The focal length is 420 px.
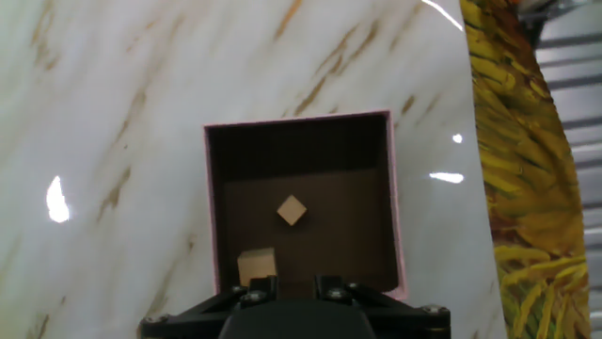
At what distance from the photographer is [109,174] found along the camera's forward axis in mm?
382

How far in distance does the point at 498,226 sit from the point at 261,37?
0.277 metres

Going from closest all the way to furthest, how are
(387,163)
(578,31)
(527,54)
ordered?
(387,163), (527,54), (578,31)

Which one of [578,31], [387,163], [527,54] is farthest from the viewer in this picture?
[578,31]

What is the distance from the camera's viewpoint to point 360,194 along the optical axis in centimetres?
38.6

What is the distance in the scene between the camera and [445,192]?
39.0 centimetres

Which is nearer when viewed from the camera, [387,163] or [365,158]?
[387,163]

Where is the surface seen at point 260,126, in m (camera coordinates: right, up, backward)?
(-0.035, 0.031, -0.333)

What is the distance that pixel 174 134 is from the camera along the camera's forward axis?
0.383 m

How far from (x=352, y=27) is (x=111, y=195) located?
264 mm

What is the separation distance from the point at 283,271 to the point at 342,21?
0.766ft

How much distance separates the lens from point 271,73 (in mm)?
386

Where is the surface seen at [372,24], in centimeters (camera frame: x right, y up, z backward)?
(6.3, 12.8, -38.9)

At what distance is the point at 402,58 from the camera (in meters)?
0.390

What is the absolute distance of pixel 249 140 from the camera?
15.06 inches

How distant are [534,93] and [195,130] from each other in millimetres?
303

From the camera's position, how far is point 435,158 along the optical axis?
1.280 feet

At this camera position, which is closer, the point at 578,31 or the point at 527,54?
the point at 527,54

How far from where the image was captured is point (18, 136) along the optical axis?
0.379 m

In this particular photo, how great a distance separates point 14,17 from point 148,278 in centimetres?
26.2

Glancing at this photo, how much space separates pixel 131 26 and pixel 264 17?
0.120 meters

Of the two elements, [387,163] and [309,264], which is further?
[309,264]

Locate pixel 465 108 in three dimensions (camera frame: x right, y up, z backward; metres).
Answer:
(0.148, 0.052, -0.391)
